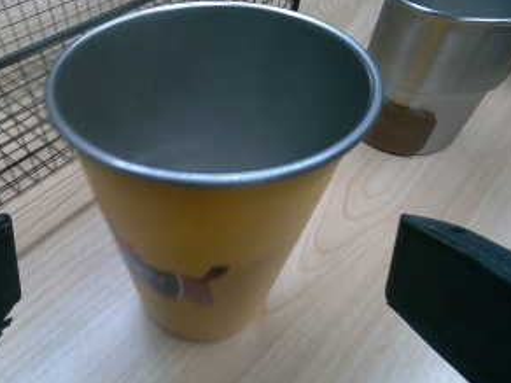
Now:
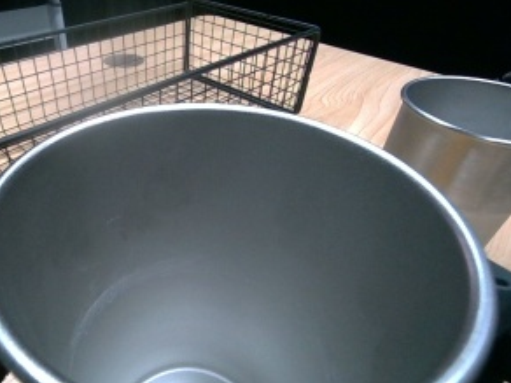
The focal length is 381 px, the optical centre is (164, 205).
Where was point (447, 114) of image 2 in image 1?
[432, 2]
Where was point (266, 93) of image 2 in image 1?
[262, 3]
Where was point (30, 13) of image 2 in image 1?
out of view
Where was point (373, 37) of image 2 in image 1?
out of view
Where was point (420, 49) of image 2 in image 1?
out of view
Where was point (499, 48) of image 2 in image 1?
out of view
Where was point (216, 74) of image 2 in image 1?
out of view
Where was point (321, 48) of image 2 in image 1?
out of view
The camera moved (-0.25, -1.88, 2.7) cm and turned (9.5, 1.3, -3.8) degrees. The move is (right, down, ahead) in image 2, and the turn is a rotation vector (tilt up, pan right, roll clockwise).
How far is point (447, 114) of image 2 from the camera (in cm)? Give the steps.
Same point in image 1: (432, 2)
Lens distortion: small
Without the rotation = (432, 2) rotated by (-9.5, -1.3, 3.8) degrees = (412, 95)
Disparity in x = 412 − 447 = -35 px
Pixels from centre = 412 − 164 = 248 px
Depth = (focal length × move right − pixels from centre × move ahead) / disparity = (381 × (-0.25) − 248 × 2.7) / (-35) = (-95.25 − 669.6) / (-35) = -764.85 / (-35) = 21.9 cm
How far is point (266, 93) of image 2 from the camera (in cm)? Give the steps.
Same point in image 1: (262, 3)
Lens distortion: small
Without the rotation = (262, 3) rotated by (-9.5, -1.3, 3.8) degrees = (257, 85)
Disparity in x = 257 − 266 = -9 px, too small to triangulate
Depth by eye ≈ 39.2 cm
